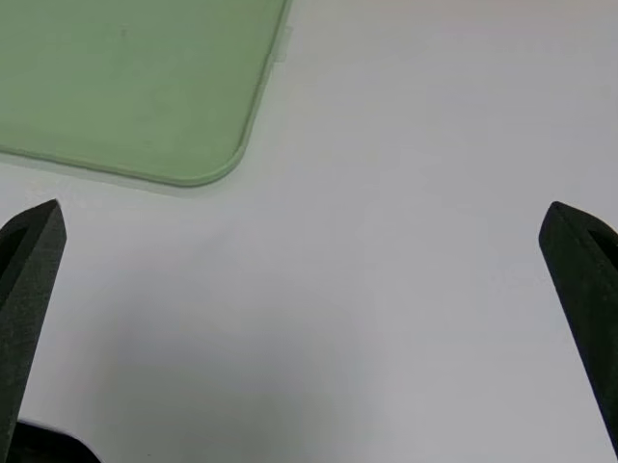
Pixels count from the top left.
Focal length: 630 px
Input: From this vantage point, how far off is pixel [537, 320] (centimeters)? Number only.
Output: 32.9
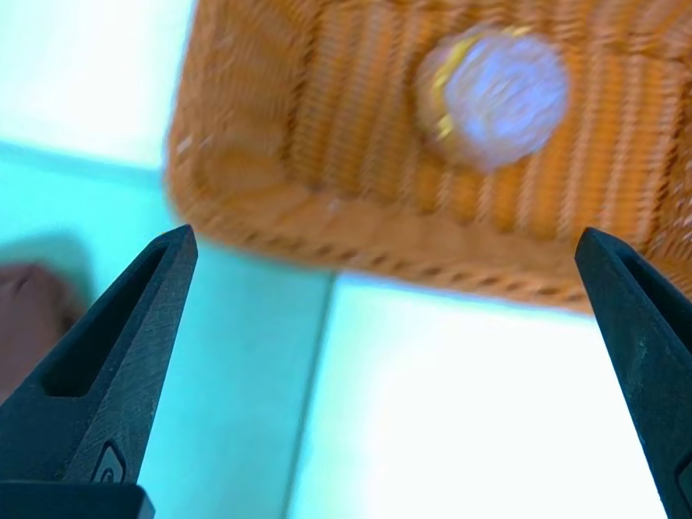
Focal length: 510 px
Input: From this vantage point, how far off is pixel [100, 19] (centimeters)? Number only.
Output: 33.7
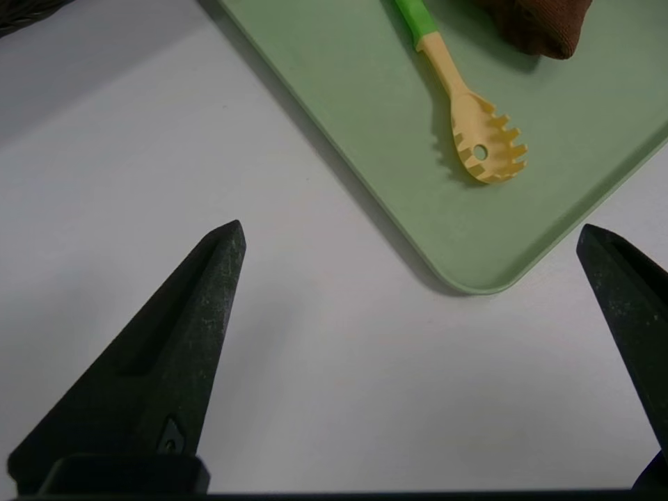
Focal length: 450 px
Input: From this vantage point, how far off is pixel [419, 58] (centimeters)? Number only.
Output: 27.5
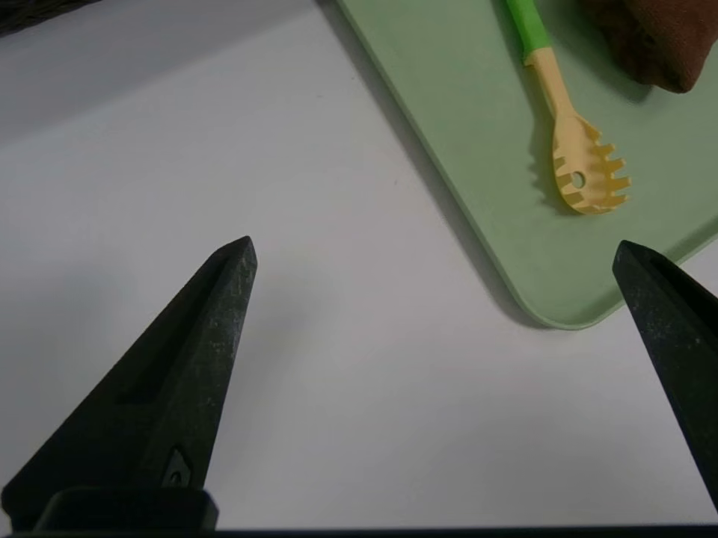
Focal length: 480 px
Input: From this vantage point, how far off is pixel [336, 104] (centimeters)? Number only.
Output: 26.2
